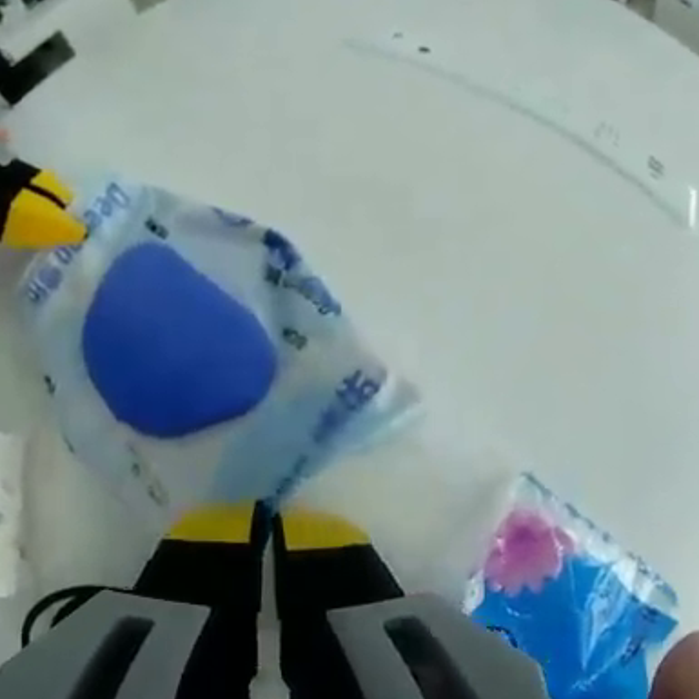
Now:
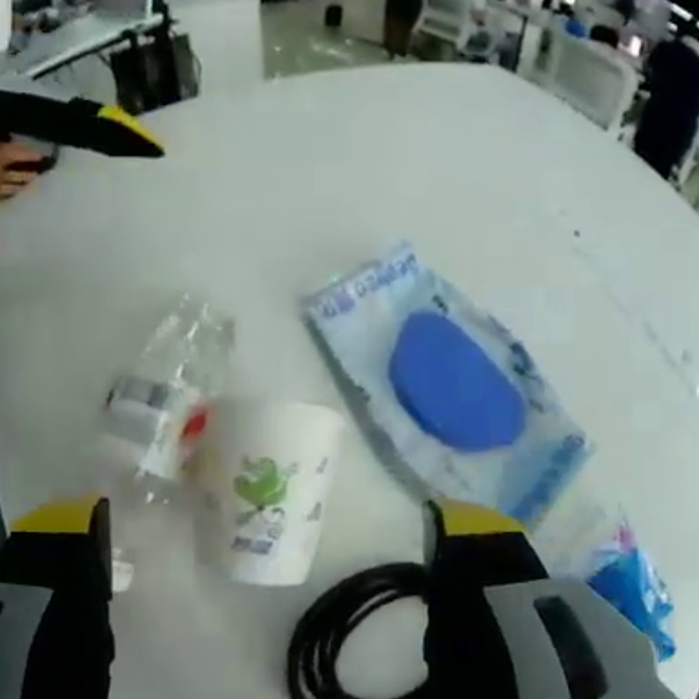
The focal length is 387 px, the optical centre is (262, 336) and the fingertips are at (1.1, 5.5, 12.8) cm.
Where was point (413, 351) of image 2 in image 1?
[104, 313]
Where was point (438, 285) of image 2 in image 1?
[151, 203]
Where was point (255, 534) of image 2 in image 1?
out of view
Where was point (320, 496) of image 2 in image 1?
out of view
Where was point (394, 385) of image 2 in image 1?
[87, 367]
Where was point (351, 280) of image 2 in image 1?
[52, 252]
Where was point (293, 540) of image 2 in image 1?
out of view
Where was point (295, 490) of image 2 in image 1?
out of view
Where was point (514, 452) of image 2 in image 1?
[248, 427]
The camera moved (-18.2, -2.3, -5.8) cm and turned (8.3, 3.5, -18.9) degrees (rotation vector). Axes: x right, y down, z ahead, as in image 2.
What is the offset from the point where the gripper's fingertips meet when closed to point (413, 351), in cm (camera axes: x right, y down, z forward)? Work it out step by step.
Match in image 1: (104, 313)
Lens distortion: small
Without the rotation = (104, 313) rotated by (-8.3, -3.5, 18.9) degrees = (85, 313)
Disparity in x = 85 − 413 = -328 px
Pixels from centre = 85 − 262 = -177 px
Depth = (focal length × move right − pixels from centre × move ahead) ÷ disparity = (387 × (-18.2) − (-177) × (-5.8)) ÷ (-328) = (-7043.4 − 1026.6) ÷ (-328) = -8070 ÷ (-328) = 24.6 cm
Right of the camera ≈ 10.1 cm
Down from the camera ≈ 1.0 cm
Offset = (right, down, depth) − fingertips = (10.1, 1.0, 24.6) − (1.1, 5.5, 12.8) = (9.0, -4.5, 11.8) cm
Between the fingers? no
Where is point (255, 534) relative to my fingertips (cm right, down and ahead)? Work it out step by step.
Match in image 1: out of view, so can't triangulate
Depth by eye ≈ 14.4 cm
Right of the camera ≈ -0.3 cm
Down from the camera ≈ 8.2 cm
Offset = (right, down, depth) − fingertips = (-0.3, 8.2, 14.4) − (1.1, 5.5, 12.8) = (-1.4, 2.7, 1.6) cm
Between the fingers? no
